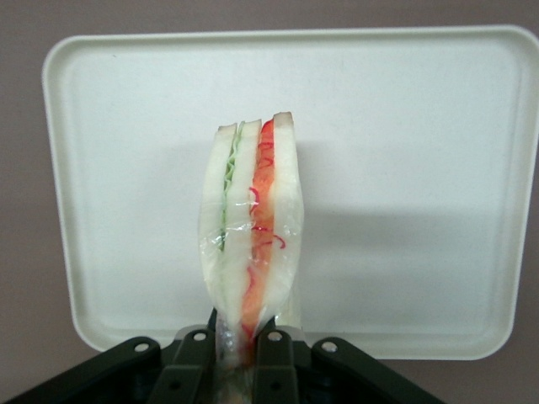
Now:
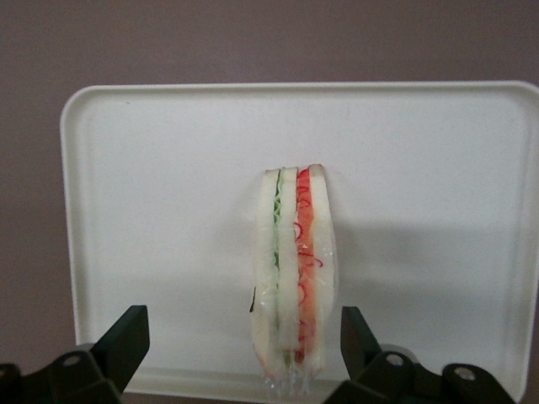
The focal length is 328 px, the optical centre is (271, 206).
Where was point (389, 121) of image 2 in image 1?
[383, 70]
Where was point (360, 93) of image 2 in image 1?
[355, 42]
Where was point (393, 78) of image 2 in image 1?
[387, 26]
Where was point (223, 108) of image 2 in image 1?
[215, 60]
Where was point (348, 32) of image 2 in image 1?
out of view
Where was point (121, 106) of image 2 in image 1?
[107, 59]
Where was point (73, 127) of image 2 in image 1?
[57, 82]
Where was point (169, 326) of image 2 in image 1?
[167, 285]
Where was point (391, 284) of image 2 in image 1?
[385, 234]
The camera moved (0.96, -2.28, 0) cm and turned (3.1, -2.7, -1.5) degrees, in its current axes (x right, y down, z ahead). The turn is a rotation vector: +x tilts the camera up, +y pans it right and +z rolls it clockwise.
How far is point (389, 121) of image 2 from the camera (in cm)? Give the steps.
Match in image 1: (383, 70)
Lens distortion: small
Without the rotation = (383, 70) rotated by (-3.1, 2.7, 1.5) degrees = (401, 91)
Disparity in y = 91 - 121 = -30 px
Pixels from centre = 91 - 206 = -115 px
Depth = (focal length * move down - pixels from centre * move ahead) / disparity = (328 * (-2.28) - (-115) * 0) / (-30) = (-747.84 - 0) / (-30) = -747.84 / (-30) = 24.9 cm
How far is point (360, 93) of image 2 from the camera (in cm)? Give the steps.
Match in image 1: (355, 42)
Lens distortion: small
Without the rotation = (355, 42) rotated by (-3.1, 2.7, 1.5) degrees = (373, 64)
Disparity in y = 64 - 93 = -29 px
Pixels from centre = 64 - 206 = -142 px
Depth = (focal length * move down - pixels from centre * move ahead) / disparity = (328 * (-2.28) - (-142) * 0) / (-29) = (-747.84 - 0) / (-29) = -747.84 / (-29) = 25.8 cm
